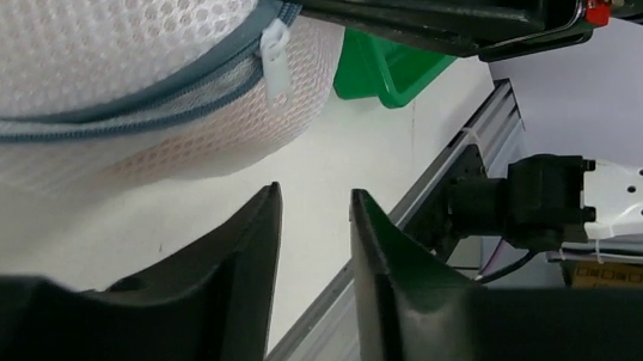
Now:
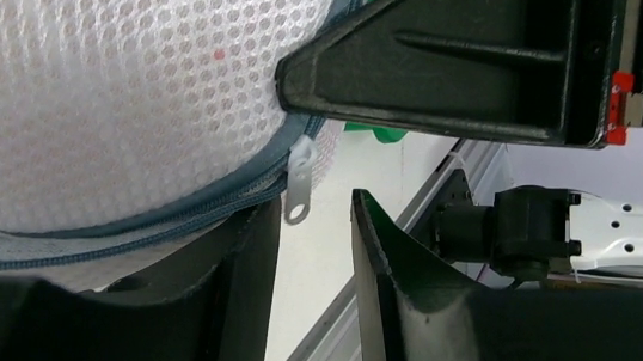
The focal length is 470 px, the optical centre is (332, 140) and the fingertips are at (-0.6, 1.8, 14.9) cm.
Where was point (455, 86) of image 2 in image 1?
out of view
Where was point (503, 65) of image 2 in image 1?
out of view
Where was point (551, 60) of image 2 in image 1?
out of view
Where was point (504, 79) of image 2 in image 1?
out of view
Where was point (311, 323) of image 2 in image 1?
[318, 291]
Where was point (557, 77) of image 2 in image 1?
out of view
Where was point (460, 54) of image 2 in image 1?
out of view
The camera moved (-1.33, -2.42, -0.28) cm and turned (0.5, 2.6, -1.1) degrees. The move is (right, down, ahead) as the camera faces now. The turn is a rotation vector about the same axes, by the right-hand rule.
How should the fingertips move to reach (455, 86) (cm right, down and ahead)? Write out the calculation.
In image 1: out of view, so can't triangulate
Depth ≈ 13.2 cm
Right of the camera = (x − centre x) × depth ÷ focal length = (455 − 332) × 13.2 ÷ 470 = 3.5 cm
Down from the camera = (y − centre y) × depth ÷ focal length = (86 − 140) × 13.2 ÷ 470 = -1.5 cm
From the fingertips = (right, down, depth) − fingertips = (3.5, -1.5, 13.2) − (-0.6, 1.8, 14.9) = (4.1, -3.3, -1.7) cm
Between the fingers? no
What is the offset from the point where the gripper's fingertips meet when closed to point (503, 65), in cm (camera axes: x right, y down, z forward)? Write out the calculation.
In image 1: out of view, so can't triangulate
Depth ≈ 13.7 cm
Right of the camera = (x − centre x) × depth ÷ focal length = (503 − 332) × 13.7 ÷ 470 = 5.0 cm
Down from the camera = (y − centre y) × depth ÷ focal length = (65 − 140) × 13.7 ÷ 470 = -2.2 cm
From the fingertips = (right, down, depth) − fingertips = (5.0, -2.2, 13.7) − (-0.6, 1.8, 14.9) = (5.6, -4.0, -1.2) cm
Between the fingers? no
